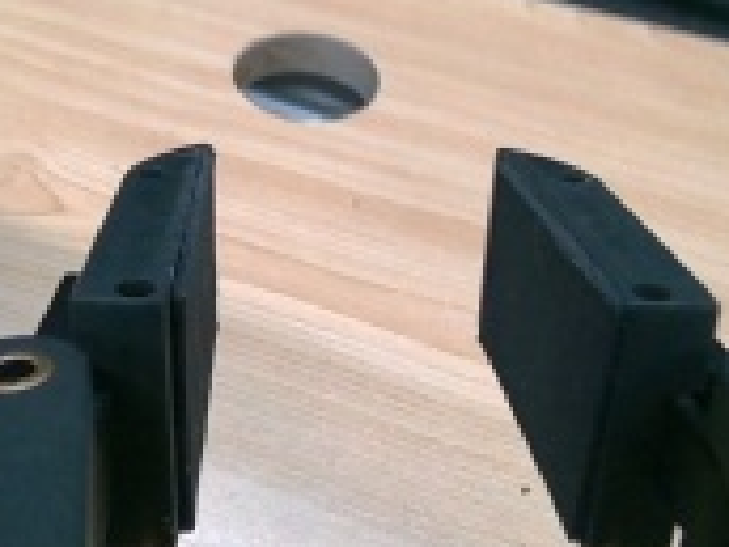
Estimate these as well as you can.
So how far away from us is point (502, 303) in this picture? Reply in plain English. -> I'd estimate 10.4 centimeters.
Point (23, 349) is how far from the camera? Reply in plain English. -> Approximately 7.1 centimeters.
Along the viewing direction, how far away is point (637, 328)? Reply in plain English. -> I'd estimate 7.7 centimeters.
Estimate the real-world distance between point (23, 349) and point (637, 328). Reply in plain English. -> Looks like 4.9 centimeters.
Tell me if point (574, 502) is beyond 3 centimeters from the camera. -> yes
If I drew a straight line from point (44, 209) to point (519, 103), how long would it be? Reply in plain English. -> Best guess: 16.0 centimeters.
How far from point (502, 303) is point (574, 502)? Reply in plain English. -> Best guess: 2.5 centimeters.
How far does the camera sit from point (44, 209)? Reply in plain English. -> Around 25.4 centimeters.
